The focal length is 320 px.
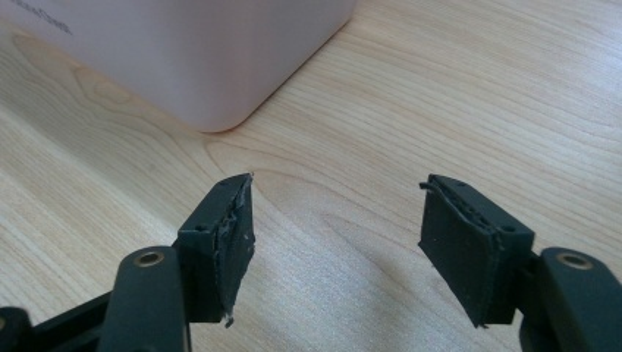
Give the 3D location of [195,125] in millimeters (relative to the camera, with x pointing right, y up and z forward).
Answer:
(-55, 24, 154)

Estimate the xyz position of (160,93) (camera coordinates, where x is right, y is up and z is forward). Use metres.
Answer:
(-0.070, 0.038, 0.148)

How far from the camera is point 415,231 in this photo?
0.440 feet

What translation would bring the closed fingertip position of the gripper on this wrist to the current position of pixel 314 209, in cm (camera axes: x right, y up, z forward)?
(-0.7, -0.8, 2.7)

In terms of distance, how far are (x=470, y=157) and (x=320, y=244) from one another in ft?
0.283

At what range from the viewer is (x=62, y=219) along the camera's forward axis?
5.26 inches

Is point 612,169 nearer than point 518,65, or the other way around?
point 612,169

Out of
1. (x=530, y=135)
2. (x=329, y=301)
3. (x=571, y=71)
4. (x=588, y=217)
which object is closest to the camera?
(x=329, y=301)

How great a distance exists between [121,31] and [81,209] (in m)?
0.077

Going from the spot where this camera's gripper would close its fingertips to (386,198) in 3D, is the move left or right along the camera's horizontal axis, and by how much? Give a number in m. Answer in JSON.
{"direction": "right", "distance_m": 0.025}

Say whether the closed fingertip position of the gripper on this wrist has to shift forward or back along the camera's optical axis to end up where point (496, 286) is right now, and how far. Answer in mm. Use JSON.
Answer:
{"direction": "back", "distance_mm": 43}

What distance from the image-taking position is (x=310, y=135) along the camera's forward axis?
0.526 ft

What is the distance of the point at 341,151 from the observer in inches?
6.13

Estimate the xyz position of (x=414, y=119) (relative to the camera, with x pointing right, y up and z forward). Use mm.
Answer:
(55, 30, 168)

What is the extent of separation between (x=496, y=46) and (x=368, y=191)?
0.466 feet

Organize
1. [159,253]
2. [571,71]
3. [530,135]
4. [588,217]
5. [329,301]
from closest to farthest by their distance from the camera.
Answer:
[159,253] < [329,301] < [588,217] < [530,135] < [571,71]

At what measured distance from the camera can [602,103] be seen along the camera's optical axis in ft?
0.579

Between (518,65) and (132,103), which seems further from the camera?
(518,65)

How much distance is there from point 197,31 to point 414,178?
10.9cm

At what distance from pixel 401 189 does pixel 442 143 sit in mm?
37

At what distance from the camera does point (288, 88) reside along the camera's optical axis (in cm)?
17.8

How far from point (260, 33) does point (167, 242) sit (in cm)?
9.5

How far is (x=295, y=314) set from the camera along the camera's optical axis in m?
0.116

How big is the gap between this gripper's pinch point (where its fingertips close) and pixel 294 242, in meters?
0.032

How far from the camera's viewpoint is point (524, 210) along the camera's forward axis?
140mm

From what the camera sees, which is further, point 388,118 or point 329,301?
point 388,118

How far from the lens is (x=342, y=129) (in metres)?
0.163
